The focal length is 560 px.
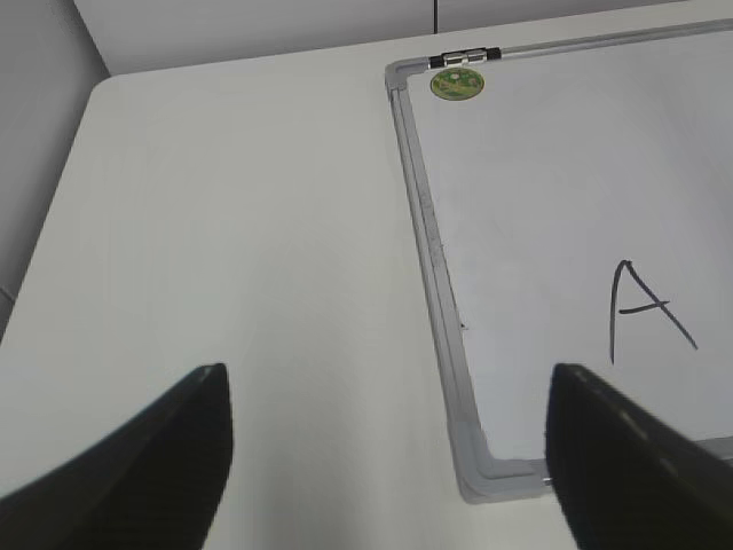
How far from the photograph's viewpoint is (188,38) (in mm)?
686

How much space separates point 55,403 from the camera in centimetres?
41.0

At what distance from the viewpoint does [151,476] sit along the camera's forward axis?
84 mm

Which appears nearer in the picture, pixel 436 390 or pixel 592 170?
pixel 436 390

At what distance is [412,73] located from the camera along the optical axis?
1.985 feet

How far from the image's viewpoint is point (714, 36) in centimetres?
59.3

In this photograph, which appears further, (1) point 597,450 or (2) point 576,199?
(2) point 576,199

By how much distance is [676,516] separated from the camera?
0.072m

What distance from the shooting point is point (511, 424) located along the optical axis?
0.364 metres

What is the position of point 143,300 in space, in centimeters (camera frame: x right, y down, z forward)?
(-18.1, 3.6, 46.0)

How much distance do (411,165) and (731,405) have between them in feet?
1.002

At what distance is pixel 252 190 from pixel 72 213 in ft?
0.557

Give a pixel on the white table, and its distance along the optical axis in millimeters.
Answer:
[242,229], 498 millimeters

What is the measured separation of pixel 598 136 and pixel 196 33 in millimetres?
475

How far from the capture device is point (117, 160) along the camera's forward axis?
574mm

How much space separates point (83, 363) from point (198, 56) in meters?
0.429

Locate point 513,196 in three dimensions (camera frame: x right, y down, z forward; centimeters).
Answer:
(12.6, -5.1, 48.5)

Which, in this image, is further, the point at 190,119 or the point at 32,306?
the point at 190,119
